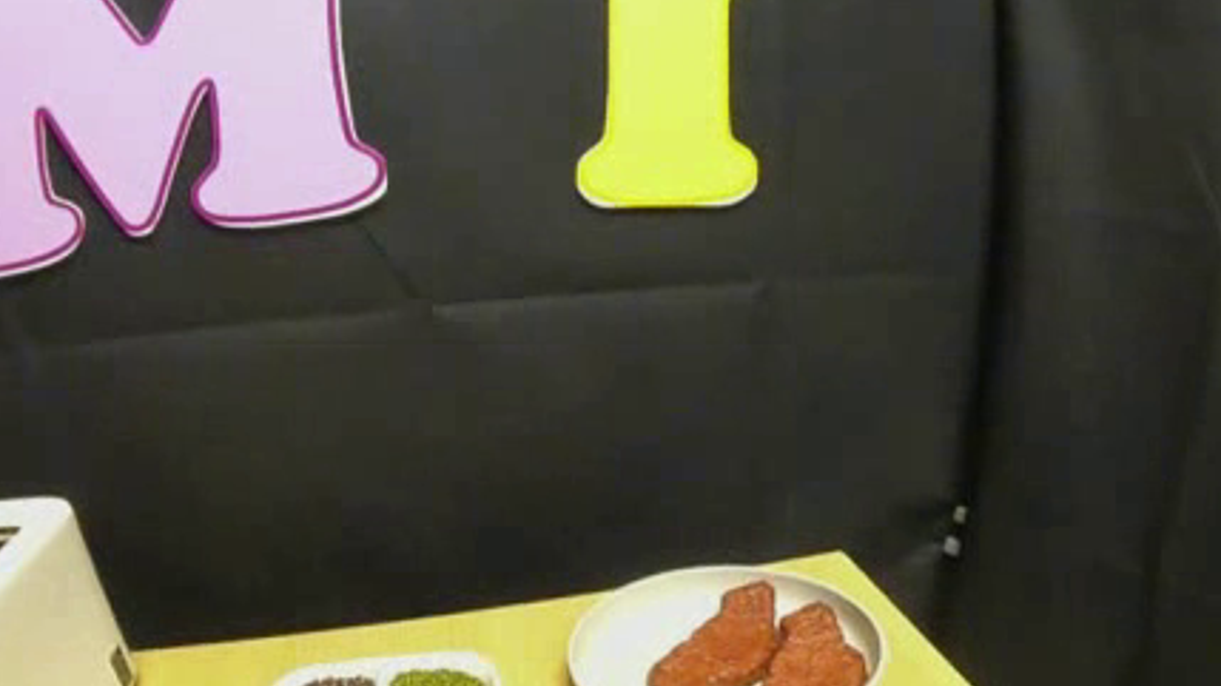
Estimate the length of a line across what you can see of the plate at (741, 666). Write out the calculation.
Real size: about 19.4 cm
Edge pixels: (570, 666), (880, 666)
Apparent size = 880 - 570 = 310 px
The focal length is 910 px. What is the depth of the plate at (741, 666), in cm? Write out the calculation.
Distance = focal length * real size / apparent size = 910 * 19.4 / 310 = 56.9 cm
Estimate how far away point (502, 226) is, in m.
0.707
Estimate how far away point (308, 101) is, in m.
0.619
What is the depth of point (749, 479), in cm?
86.3
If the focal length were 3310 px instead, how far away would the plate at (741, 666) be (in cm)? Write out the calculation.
Distance = focal length * real size / apparent size = 3310 * 19.4 / 310 = 207.1 cm
